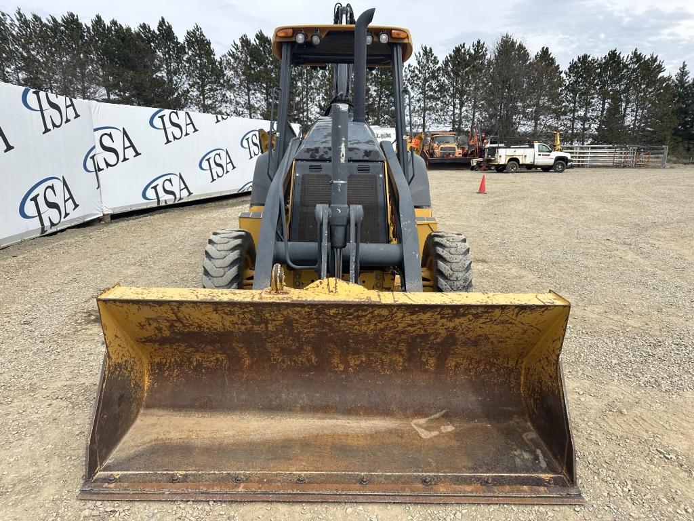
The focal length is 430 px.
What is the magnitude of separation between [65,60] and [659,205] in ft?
125

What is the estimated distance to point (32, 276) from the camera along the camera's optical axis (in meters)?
5.98

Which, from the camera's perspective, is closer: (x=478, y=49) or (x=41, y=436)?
(x=41, y=436)

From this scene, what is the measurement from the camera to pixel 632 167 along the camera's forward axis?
2941cm

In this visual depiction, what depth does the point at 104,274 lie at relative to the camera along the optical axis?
238 inches

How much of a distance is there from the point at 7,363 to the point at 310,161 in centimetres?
306

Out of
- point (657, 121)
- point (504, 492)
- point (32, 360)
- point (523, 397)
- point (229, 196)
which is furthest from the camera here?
point (657, 121)

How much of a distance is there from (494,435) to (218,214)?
33.2 feet

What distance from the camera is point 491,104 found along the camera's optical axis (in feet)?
132

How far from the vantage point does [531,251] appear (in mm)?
7430

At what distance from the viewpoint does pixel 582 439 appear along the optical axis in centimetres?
266

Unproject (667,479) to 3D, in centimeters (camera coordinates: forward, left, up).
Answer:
(234, -175, -119)

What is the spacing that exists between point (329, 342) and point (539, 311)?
1.17 metres

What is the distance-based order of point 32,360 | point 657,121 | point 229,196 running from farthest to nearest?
point 657,121 → point 229,196 → point 32,360

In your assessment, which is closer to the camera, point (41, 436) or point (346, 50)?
point (41, 436)

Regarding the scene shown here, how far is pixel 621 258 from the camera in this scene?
6949 millimetres

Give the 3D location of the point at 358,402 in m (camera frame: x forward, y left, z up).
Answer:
(2.52, -0.07, -0.83)

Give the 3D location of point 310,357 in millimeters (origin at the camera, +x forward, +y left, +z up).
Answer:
(2566, 221, -581)

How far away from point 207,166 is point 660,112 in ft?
142

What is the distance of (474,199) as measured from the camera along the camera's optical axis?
47.5 feet

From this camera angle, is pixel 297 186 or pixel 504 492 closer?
pixel 504 492

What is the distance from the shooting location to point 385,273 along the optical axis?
11.9 ft

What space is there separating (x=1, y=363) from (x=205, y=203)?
419 inches
